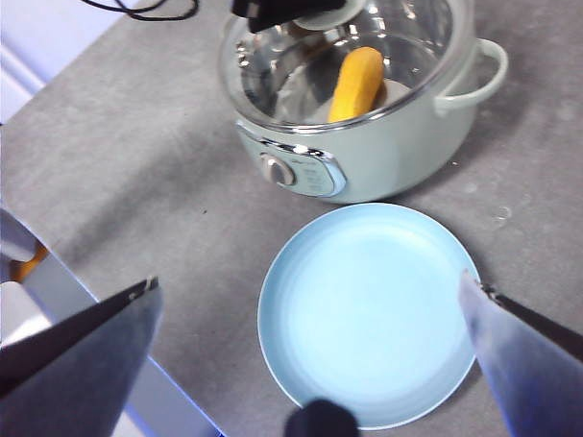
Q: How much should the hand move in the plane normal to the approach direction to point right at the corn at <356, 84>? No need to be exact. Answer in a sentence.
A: The in-plane displacement from the gripper axis to the corn at <356, 84> amounts to 4 centimetres to the right and 3 centimetres up.
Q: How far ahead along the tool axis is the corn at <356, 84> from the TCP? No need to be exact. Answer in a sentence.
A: Projected onto the approach axis, the distance from the fingertips to the corn at <356, 84> comes to 32 centimetres.
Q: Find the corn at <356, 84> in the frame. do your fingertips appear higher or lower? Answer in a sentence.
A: The fingertips are lower in the frame.
